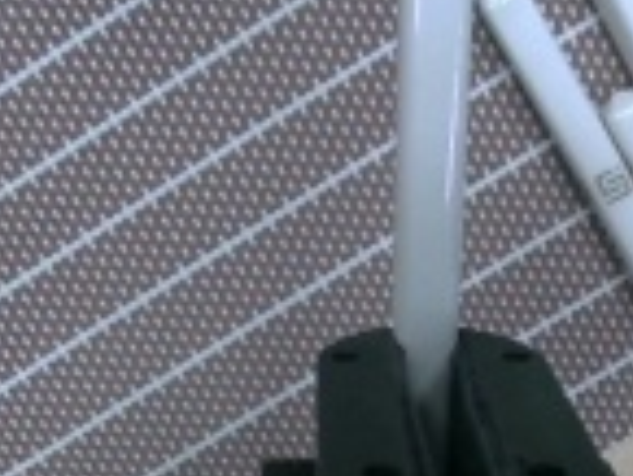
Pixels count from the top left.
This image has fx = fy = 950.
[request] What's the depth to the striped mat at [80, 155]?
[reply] 15.0 centimeters.
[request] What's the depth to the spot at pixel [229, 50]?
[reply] 14.9 centimeters.
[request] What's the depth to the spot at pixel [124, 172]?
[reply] 15.0 centimeters.
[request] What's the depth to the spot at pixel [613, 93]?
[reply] 15.0 centimeters.
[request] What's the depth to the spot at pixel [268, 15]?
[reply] 14.8 centimeters.
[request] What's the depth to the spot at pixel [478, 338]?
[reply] 10.1 centimeters.
